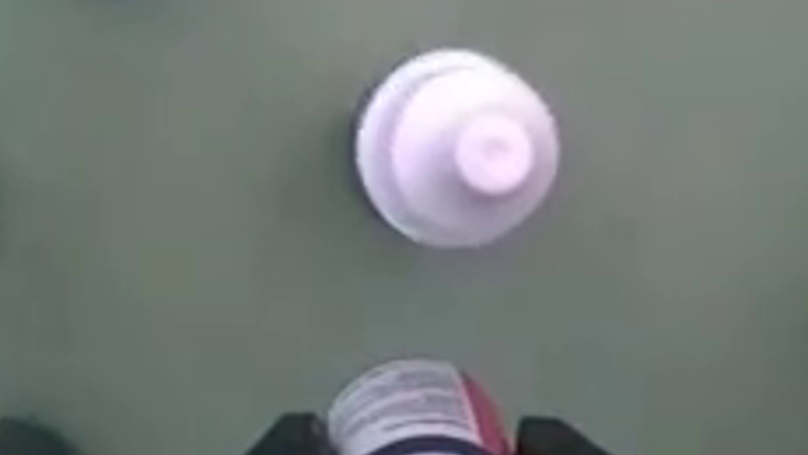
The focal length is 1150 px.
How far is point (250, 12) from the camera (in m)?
0.13
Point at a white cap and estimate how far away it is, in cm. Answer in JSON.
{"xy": [459, 124], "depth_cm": 9.0}
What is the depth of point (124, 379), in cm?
13.6
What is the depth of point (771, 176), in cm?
13.4
